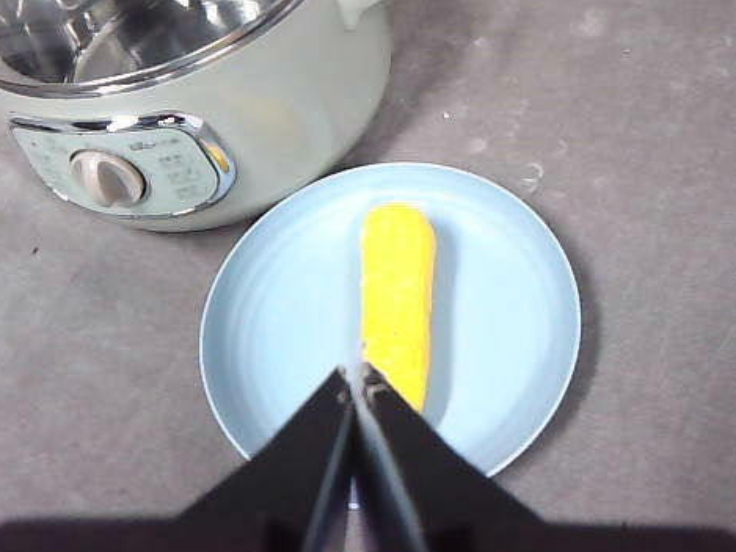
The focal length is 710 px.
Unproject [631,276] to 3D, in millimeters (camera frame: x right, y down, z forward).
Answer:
(141, 0, 381)

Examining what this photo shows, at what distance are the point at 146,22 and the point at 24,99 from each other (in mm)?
173

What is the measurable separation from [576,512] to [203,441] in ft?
0.622

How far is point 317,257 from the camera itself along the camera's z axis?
0.419 metres

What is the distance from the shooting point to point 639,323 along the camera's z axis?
14.47 inches

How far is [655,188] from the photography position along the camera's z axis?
406mm

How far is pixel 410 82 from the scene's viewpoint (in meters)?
0.487

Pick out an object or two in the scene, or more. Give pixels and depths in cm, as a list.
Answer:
- steamer (311,79): 37.4 cm
- corn (397,283): 36.3 cm
- plate (515,295): 38.2 cm

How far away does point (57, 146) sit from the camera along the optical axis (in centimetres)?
36.6

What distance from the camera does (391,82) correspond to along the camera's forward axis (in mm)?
490

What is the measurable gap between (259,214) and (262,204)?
14 mm

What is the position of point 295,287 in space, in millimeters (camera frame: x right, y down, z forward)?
(-42, 7, 412)

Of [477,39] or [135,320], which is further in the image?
[477,39]

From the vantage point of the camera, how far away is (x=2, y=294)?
0.457 meters

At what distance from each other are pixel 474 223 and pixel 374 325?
95mm

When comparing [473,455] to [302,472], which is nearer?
[302,472]

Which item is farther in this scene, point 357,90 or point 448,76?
point 448,76

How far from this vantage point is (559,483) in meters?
0.335
